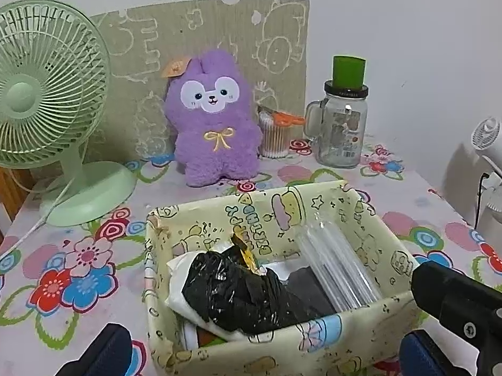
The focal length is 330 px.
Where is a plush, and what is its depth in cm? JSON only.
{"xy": [215, 118], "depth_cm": 45.8}
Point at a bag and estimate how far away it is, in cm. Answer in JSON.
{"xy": [244, 294], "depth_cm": 21.4}
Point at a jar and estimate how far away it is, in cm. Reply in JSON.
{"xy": [340, 124], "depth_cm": 49.2}
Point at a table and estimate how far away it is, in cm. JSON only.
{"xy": [58, 331], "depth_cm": 28.4}
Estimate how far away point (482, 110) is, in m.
0.694
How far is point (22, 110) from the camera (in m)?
0.267
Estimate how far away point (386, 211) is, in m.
0.445
